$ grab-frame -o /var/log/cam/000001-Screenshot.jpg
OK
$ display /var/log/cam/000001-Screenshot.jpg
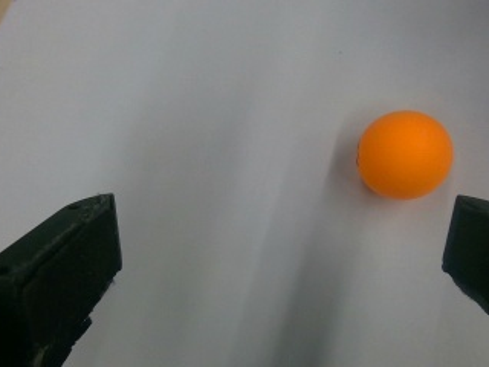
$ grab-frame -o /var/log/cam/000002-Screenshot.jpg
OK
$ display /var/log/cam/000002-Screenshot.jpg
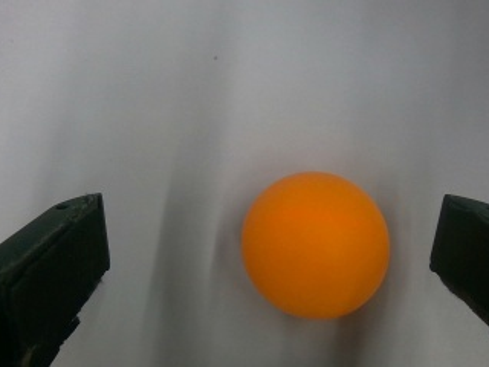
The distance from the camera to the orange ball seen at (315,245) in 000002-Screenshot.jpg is 0.077 metres.
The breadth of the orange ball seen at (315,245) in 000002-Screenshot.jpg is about 0.038 metres.
